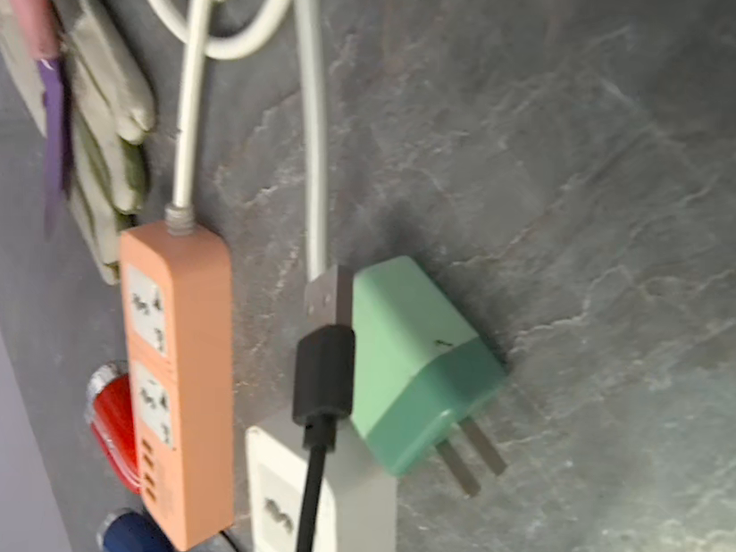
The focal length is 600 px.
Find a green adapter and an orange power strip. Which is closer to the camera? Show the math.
Green adapter: pixel (431, 373), depth ≈ 15.8 cm
Orange power strip: pixel (175, 269), depth ≈ 25.2 cm
Compare the depths: 15.8 < 25.2
Closer to the camera: green adapter
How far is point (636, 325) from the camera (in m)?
0.138
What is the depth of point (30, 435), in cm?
75.7
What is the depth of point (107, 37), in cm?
28.8
